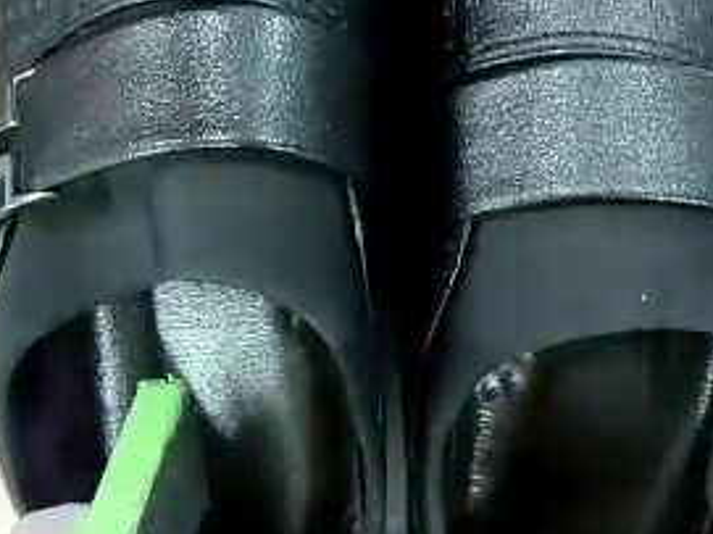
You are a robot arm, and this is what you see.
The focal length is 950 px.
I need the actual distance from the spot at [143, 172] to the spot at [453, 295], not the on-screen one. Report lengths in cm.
Roughly 4.8 centimeters
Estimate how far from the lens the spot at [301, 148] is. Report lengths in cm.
Roughly 13.1 centimeters
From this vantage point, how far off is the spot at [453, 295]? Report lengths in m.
Roughly 0.138 meters
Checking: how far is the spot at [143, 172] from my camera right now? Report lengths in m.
Roughly 0.127 meters
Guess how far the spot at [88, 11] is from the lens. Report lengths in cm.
Roughly 13.4 centimeters
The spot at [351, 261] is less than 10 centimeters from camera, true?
No
